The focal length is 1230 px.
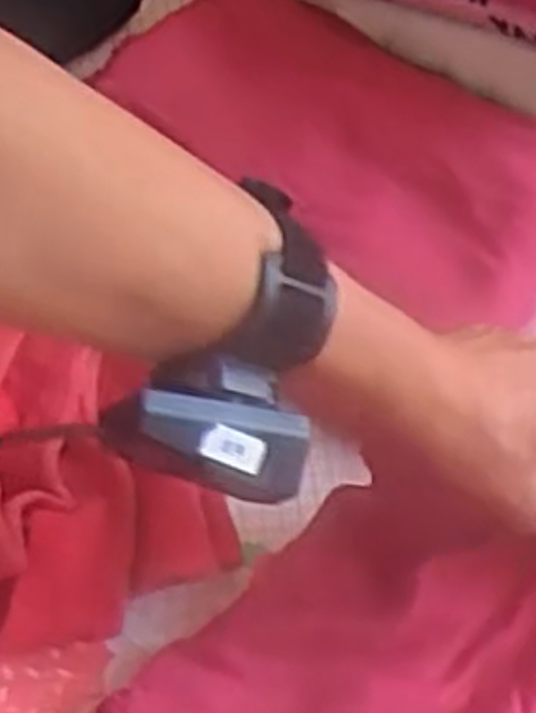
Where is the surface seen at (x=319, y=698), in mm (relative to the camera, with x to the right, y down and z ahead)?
(24, 157, 563)

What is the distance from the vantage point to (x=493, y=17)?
769 mm

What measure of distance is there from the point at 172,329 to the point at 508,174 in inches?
15.64

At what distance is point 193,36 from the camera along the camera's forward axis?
0.809m

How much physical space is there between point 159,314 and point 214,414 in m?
0.043

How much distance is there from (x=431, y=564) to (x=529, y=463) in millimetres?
91

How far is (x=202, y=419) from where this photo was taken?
42.3 cm

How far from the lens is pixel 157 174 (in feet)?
1.251

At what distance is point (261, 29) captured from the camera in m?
0.804

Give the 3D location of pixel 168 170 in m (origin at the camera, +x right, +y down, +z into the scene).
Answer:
(-0.031, -0.058, 0.388)

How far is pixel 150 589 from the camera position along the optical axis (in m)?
0.607

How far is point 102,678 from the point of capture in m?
0.592

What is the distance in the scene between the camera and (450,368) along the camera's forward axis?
485mm

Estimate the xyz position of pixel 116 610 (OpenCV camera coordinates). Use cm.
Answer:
(-7.1, 12.0, 58.9)

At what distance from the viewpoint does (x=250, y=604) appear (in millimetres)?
588

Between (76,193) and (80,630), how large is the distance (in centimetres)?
28.5
